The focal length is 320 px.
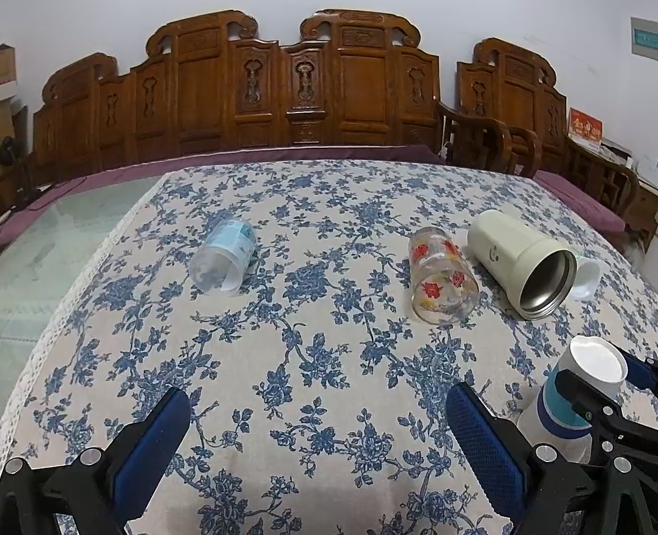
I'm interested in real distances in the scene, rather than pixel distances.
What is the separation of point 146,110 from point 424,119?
4.119 feet

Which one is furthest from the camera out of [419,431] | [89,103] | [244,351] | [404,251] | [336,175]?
[89,103]

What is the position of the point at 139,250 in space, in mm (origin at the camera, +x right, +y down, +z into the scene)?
(-270, -30, 397)

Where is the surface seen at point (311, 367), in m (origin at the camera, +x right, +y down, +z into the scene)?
(-0.014, 0.082, 0.253)

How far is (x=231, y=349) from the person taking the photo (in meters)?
0.265

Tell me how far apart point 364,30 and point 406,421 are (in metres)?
1.464

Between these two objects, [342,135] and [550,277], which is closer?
[550,277]

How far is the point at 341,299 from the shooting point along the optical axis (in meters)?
0.324

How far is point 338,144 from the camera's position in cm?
129.4

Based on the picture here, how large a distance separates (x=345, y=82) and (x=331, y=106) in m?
0.129

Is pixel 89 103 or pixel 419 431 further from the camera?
pixel 89 103

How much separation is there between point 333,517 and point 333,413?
0.081 metres

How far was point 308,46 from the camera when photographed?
112.6 cm

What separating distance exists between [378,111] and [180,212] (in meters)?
1.065

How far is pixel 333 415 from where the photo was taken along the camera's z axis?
21.8cm

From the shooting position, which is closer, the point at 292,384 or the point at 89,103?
the point at 292,384

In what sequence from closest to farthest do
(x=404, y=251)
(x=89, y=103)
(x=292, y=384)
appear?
(x=292, y=384)
(x=404, y=251)
(x=89, y=103)

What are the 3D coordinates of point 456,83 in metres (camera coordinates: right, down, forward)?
(0.609, -0.892, 1.245)

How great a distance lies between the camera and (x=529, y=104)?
48.58 inches

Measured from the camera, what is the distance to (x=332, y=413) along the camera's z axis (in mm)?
220

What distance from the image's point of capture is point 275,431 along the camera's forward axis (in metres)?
0.203

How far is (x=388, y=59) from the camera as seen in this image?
3.811 feet

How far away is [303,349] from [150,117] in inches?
55.81
